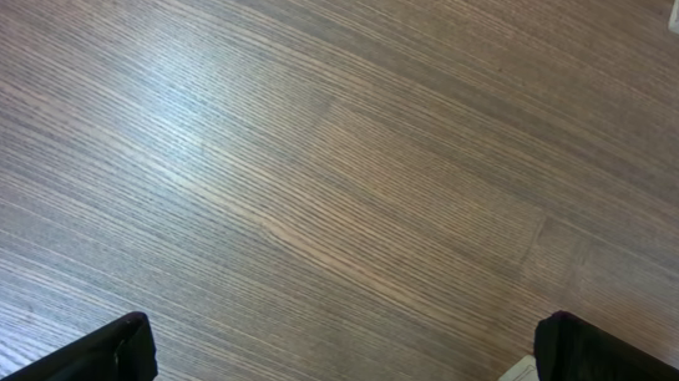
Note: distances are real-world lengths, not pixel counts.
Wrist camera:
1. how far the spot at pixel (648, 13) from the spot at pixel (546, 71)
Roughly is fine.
0.09m
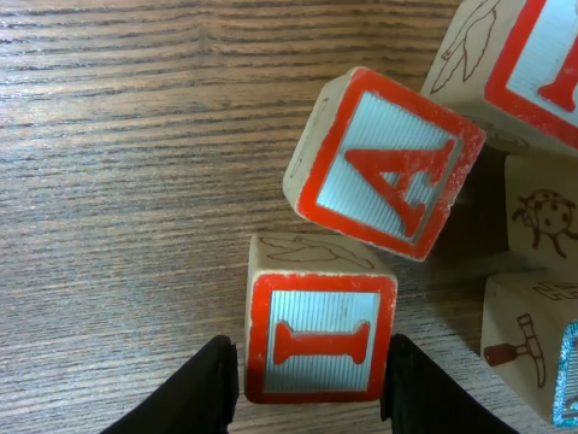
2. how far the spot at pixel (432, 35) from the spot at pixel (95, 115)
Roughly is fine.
0.08m
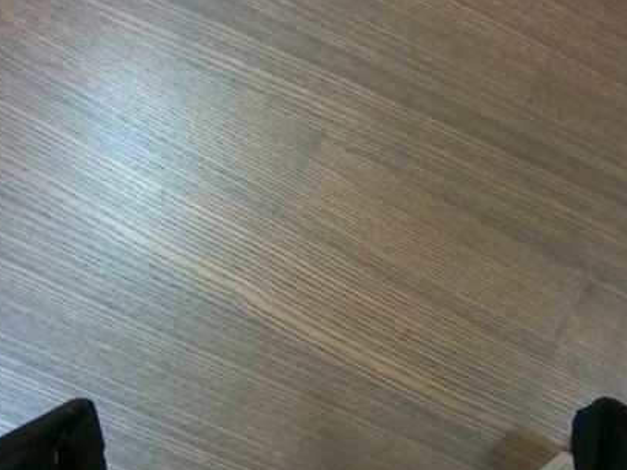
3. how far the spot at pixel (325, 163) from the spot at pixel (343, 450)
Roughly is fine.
0.15m
